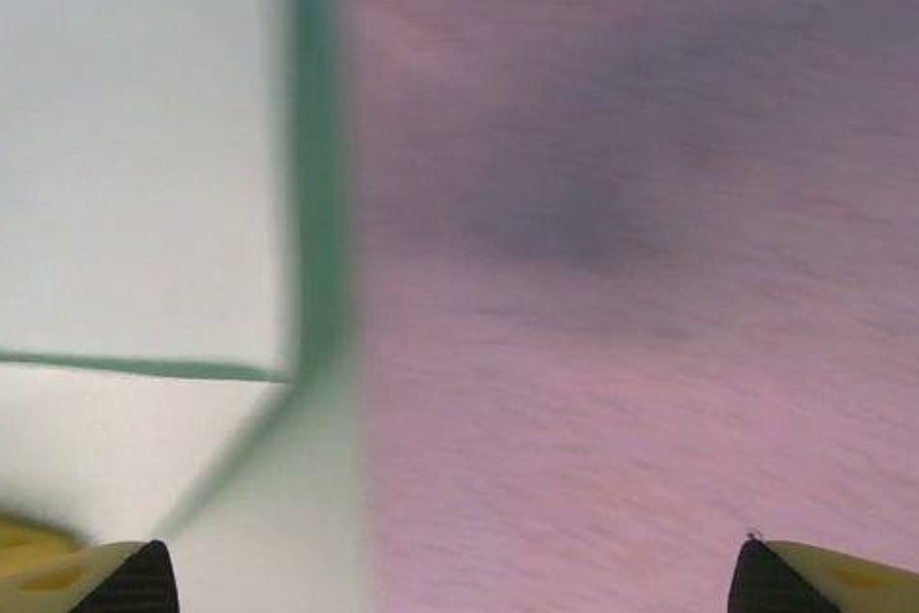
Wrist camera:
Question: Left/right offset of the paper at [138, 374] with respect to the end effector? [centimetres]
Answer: Left 6.3 cm.

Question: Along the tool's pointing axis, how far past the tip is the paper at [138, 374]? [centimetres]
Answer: 6.2 cm.

